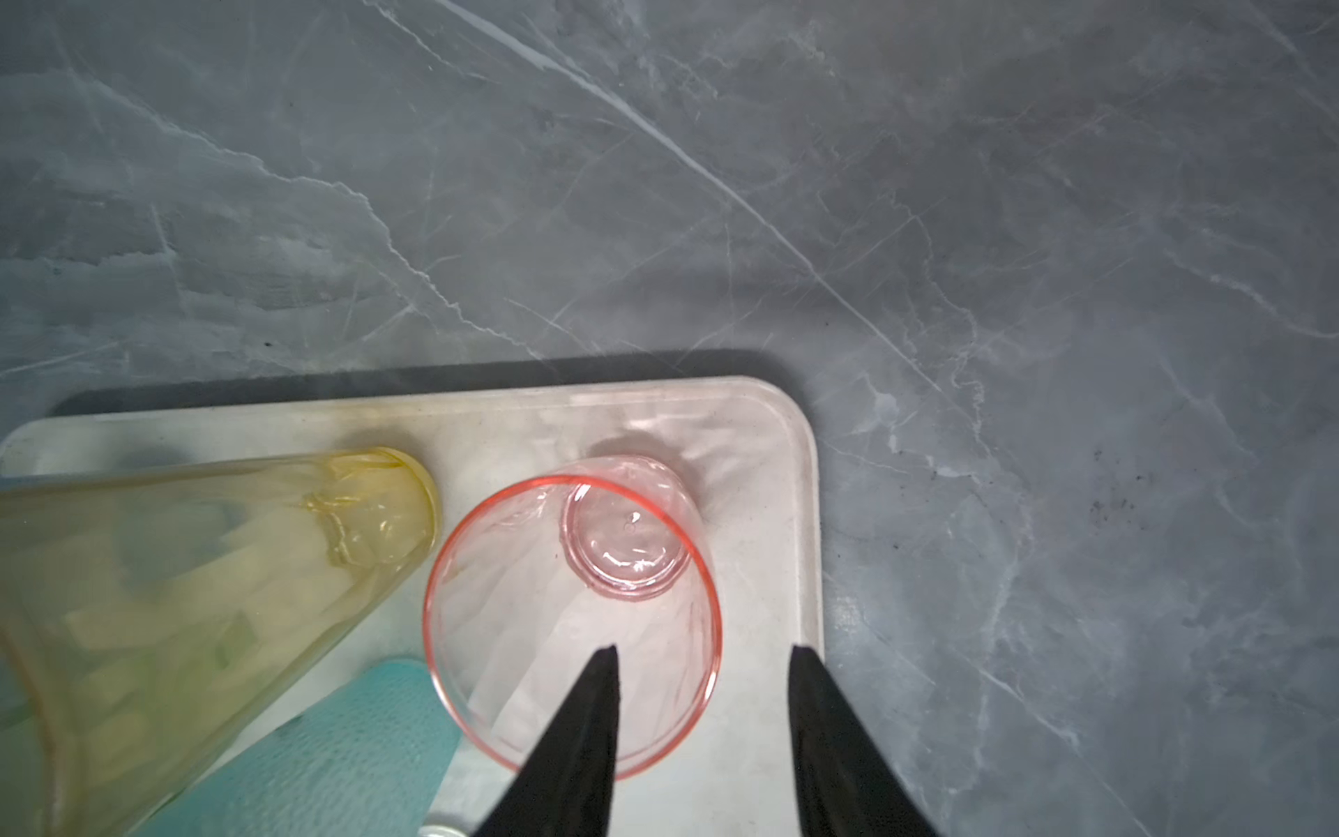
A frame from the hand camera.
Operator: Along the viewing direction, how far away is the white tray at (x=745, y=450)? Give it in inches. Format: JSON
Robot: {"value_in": 8.5}
